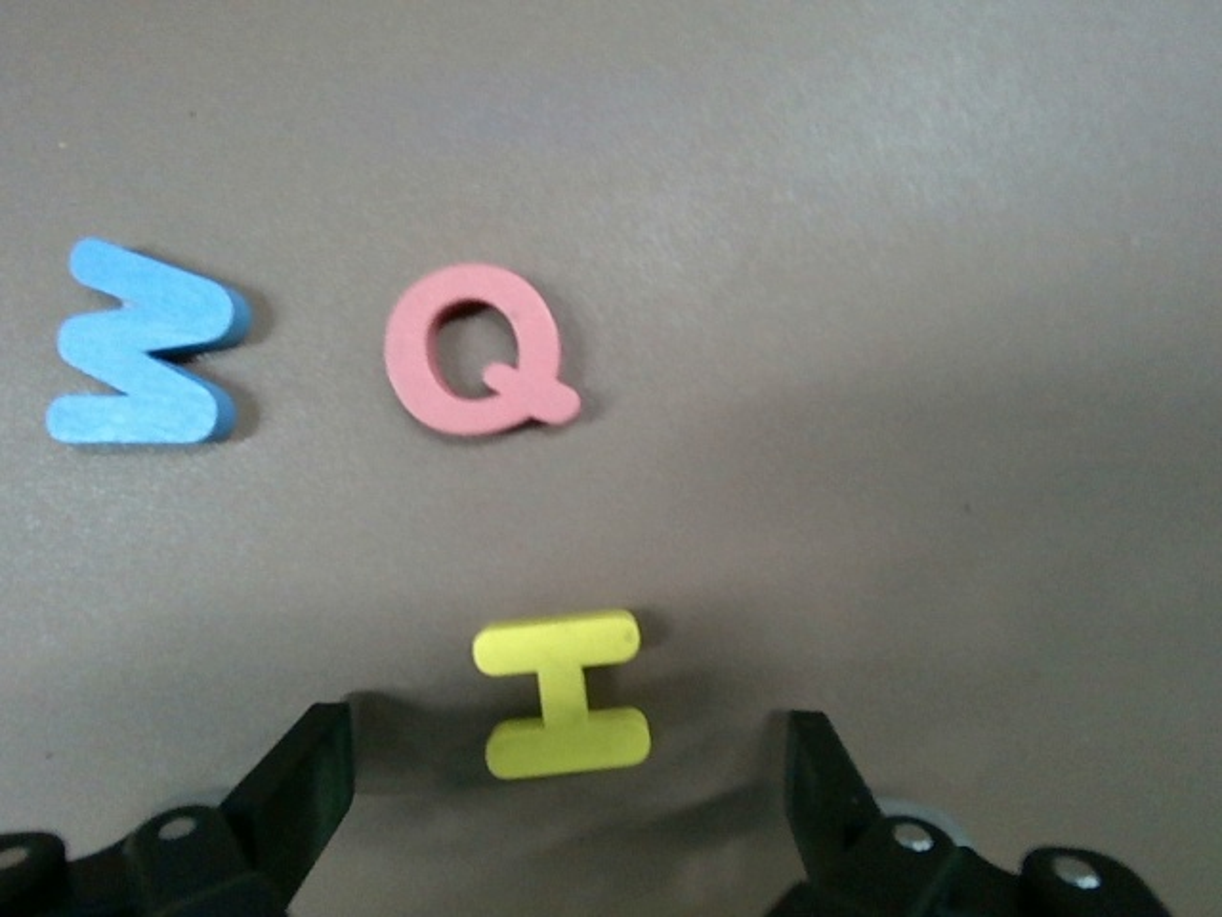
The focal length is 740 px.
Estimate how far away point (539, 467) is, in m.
0.146
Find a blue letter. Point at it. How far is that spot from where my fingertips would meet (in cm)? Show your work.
Where the fingertips would meet: pixel (570, 746), depth ≈ 16.4 cm
Blue letter: pixel (176, 314), depth ≈ 13.6 cm
Ahead = object depth - fingertip depth = 13.6 - 16.4 = -2.8 cm
Right of the fingertips ≈ -7.1 cm
Down from the fingertips ≈ -9.0 cm
Total distance = sqrt(ahead^2 + right^2 + down^2) = sqrt((-2.8)^2 + (-7.1)^2 + (-9.0)^2) = 11.8 cm
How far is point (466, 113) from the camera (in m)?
0.143
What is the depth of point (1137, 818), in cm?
15.1
